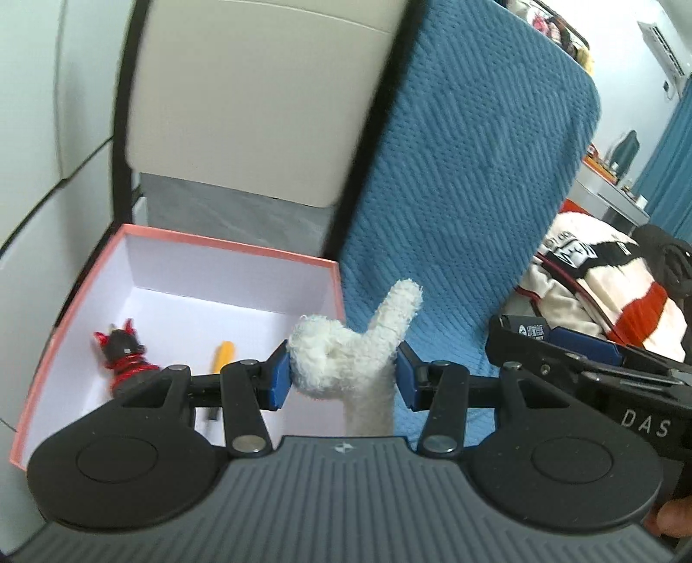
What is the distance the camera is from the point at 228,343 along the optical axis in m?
0.406

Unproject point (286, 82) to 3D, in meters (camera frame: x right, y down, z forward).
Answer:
(-0.067, -0.215, 0.318)

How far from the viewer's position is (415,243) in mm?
475

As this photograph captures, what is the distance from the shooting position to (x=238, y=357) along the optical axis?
0.414 metres

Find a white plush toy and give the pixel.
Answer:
(346,354)

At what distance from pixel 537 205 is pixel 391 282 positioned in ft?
0.914

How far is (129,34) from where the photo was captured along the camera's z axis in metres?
0.244

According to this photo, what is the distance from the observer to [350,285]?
1.610ft

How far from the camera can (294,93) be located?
327 mm

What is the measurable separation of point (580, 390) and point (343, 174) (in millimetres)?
350

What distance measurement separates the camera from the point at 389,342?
143mm

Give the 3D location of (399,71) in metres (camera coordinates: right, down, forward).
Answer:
(0.061, -0.230, 0.317)

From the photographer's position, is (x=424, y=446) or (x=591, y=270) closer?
(x=424, y=446)

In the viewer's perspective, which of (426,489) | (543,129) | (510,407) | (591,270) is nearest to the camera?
(426,489)

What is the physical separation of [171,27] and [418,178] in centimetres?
37.3

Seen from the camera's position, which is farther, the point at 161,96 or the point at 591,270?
the point at 591,270

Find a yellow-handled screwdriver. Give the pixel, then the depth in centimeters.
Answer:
(222, 353), 39.2 centimeters

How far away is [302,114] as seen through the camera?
1.123 feet

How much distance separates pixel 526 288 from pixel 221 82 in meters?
0.588
